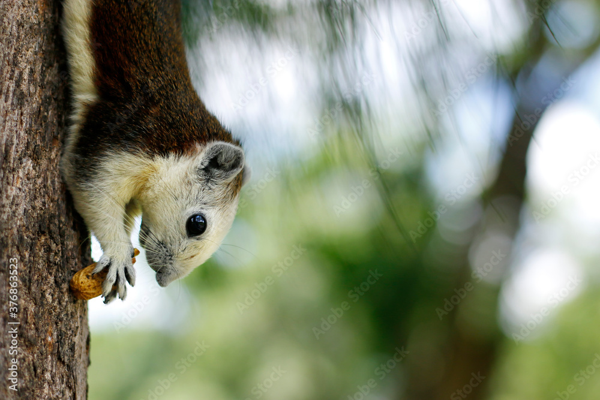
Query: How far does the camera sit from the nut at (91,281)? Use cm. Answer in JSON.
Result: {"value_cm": 21.1}
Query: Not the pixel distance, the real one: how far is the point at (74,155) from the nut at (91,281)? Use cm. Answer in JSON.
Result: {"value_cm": 5.1}
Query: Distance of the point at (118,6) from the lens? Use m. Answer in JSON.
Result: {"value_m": 0.245}
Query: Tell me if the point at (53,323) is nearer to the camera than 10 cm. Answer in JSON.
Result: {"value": false}
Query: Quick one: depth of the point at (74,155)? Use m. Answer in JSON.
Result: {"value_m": 0.224}
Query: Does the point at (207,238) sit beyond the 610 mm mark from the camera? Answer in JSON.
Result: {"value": false}
